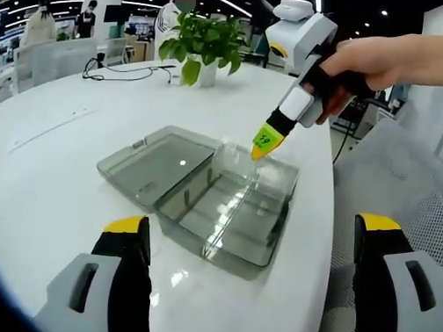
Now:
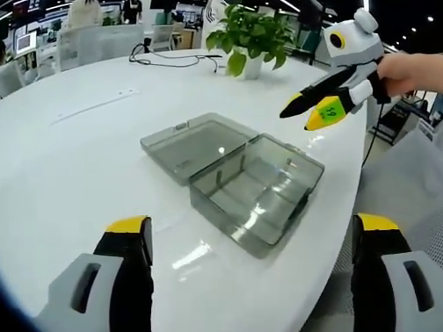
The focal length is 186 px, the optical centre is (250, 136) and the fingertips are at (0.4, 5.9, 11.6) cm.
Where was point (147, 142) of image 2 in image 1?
[104, 166]
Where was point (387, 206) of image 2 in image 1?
[366, 199]
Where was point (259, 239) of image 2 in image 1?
[245, 260]
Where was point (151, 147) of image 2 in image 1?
[109, 172]
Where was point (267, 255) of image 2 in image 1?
[258, 276]
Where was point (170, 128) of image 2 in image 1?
[127, 148]
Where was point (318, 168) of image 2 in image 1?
[292, 172]
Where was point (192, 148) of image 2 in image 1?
[154, 168]
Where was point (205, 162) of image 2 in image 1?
[171, 182]
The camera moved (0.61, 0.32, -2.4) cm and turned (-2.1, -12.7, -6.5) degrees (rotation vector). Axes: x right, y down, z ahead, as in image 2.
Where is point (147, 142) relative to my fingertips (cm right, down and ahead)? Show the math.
In image 1: (104, 166)
Lens distortion: too large to triangulate
Estimated depth: about 24.4 cm
Right of the camera: about -15.3 cm
Down from the camera: about 0.9 cm
Offset = (right, down, depth) - fingertips = (-15.3, 0.9, 24.4) - (0.4, 5.9, 11.6) = (-15.7, -5.0, 12.8) cm
Between the fingers? no
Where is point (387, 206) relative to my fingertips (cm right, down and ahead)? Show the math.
In image 1: (366, 199)
Lens distortion: too large to triangulate
Estimated depth: about 21.2 cm
Right of the camera: about 21.0 cm
Down from the camera: about 10.8 cm
Offset = (right, down, depth) - fingertips = (21.0, 10.8, 21.2) - (0.4, 5.9, 11.6) = (20.6, 4.9, 9.6) cm
Between the fingers? no
